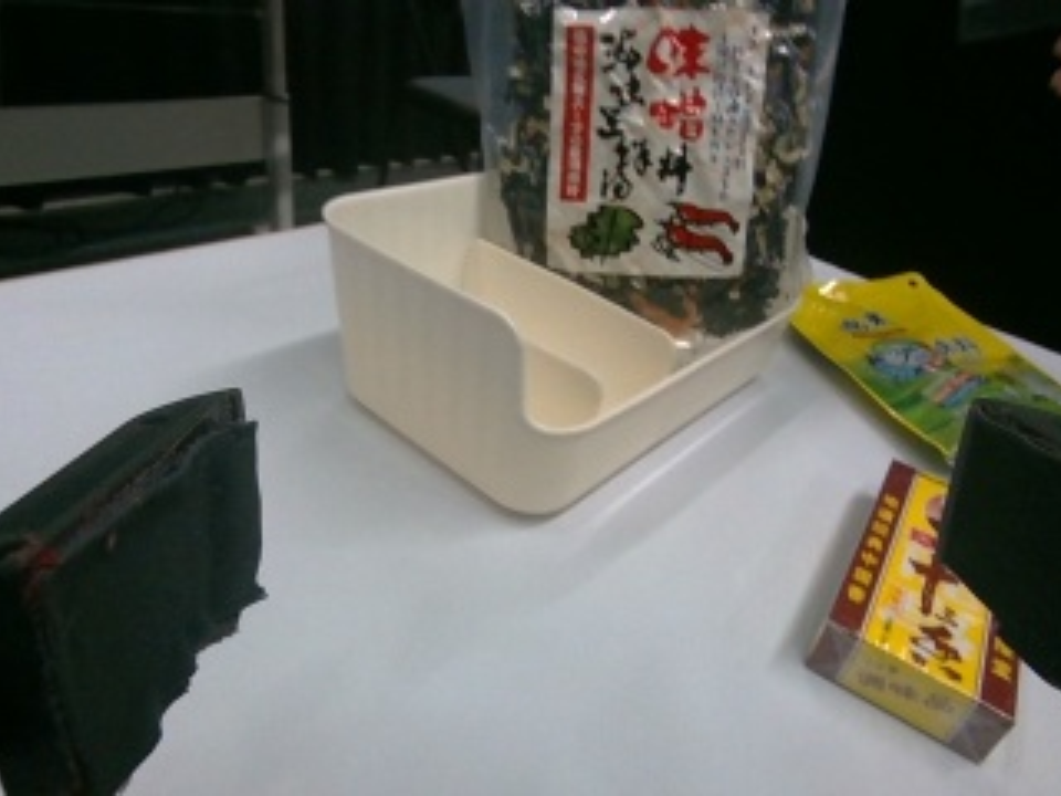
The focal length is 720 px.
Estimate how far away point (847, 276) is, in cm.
58.1
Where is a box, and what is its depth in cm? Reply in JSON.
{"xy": [512, 373], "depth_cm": 24.7}
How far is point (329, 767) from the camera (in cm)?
19.8
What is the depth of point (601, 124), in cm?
33.6
